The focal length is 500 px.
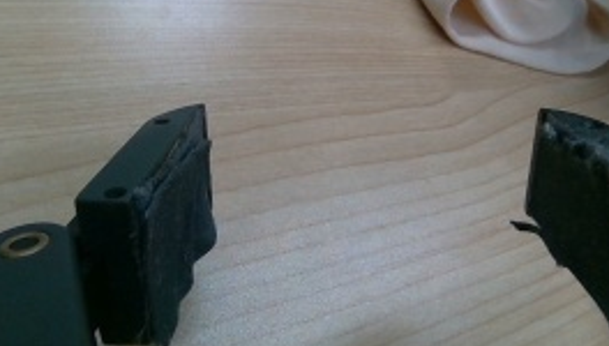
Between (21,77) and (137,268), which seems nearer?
(137,268)

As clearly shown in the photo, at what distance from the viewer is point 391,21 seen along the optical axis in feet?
0.620

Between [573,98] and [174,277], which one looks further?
[573,98]

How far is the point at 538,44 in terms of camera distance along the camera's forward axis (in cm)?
20.0

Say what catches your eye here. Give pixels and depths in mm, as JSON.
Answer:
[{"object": "crumpled sock", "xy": [510, 8], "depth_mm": 197}]

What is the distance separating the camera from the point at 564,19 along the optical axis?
206 millimetres

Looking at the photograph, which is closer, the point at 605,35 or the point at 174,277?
the point at 174,277

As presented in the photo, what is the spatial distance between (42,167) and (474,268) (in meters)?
0.111

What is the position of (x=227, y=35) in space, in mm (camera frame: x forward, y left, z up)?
(159, 25, 44)

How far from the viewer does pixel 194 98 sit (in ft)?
0.462

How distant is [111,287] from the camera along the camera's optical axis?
0.070 metres

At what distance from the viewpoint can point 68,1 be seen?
147 mm

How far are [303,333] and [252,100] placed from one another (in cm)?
6.7

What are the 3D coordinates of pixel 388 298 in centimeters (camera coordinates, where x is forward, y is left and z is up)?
(12.4, -2.1, -3.0)

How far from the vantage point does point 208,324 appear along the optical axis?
0.108 meters

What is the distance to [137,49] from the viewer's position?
0.475 ft

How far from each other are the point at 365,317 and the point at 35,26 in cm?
11.8

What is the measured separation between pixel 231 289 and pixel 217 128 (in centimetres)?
4.5
